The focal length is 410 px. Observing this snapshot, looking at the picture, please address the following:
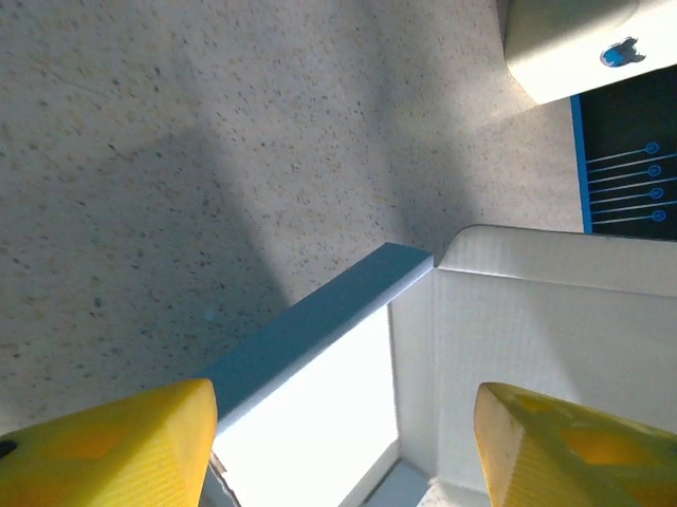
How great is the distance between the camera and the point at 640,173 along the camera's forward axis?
67.6 centimetres

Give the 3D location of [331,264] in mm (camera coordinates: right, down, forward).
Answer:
(-5, 9, 326)

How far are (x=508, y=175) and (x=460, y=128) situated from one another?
0.360 ft

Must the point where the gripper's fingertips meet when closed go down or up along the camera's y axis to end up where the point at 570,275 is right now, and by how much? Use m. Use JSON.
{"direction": "up", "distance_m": 0.024}

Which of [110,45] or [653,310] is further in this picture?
[110,45]

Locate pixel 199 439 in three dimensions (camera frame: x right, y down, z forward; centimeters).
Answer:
(-2.9, 3.9, 8.5)

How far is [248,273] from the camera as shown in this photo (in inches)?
10.96

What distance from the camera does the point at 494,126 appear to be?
512 mm

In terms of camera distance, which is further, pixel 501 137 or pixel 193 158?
pixel 501 137

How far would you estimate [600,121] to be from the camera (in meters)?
0.720

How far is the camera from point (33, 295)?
201 mm

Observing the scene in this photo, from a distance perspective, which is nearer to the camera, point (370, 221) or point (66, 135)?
point (66, 135)

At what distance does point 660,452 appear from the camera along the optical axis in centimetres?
6.1

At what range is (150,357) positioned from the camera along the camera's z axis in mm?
234

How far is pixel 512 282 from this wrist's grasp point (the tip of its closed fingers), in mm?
133

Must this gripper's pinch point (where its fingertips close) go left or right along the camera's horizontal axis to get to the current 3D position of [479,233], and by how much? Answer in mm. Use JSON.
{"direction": "right", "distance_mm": 64}

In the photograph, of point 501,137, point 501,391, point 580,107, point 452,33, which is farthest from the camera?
point 580,107

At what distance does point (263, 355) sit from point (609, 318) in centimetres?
15.9

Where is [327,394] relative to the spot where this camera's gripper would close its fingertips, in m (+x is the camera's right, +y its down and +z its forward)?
(-0.008, 0.047, 0.143)

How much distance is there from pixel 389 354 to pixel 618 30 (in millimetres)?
462

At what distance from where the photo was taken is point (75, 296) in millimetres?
213

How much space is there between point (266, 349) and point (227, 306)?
11.3 cm

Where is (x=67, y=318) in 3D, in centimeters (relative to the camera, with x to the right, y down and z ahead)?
(-13.9, 3.4, 21.0)

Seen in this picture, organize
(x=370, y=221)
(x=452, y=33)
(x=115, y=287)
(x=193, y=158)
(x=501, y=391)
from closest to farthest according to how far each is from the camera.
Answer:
(x=501, y=391), (x=115, y=287), (x=193, y=158), (x=370, y=221), (x=452, y=33)

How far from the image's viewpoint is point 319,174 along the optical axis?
1.065 feet

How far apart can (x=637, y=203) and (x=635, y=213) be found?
0.058 feet

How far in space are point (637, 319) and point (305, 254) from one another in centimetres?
20.5
